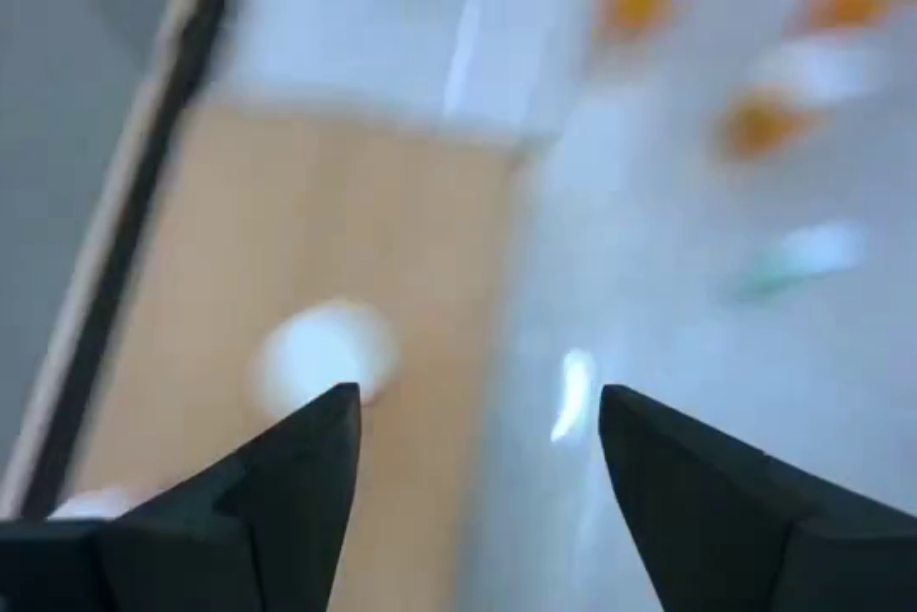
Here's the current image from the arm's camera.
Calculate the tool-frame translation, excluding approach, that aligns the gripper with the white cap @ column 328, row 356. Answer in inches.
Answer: 2.2 inches to the left; 1.8 inches down.
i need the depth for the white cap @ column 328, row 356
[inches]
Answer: 9.4 inches.
